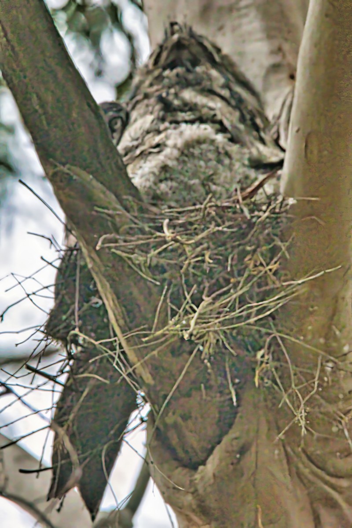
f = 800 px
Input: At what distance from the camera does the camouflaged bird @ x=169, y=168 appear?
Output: 29.8in, roughly.
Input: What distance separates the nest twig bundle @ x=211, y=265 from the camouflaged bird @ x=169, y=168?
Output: About 5.1in apart.
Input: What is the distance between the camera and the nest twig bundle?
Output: Somewhere near 26.5in.
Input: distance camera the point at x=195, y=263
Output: The depth is 26.6in.
